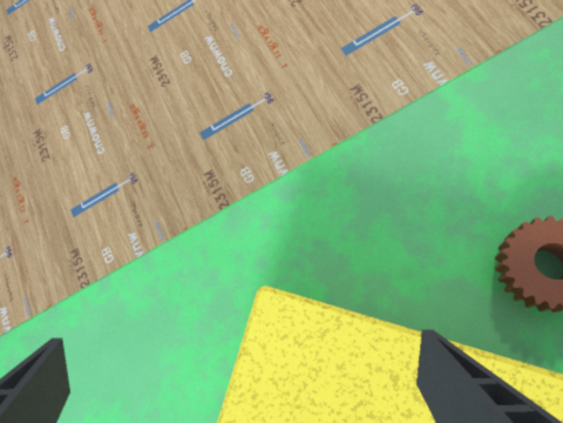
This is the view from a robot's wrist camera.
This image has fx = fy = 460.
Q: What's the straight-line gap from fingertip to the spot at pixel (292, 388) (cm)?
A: 6.8
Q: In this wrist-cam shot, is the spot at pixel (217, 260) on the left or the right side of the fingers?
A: left
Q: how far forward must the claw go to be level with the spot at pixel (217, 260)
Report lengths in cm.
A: 12.2
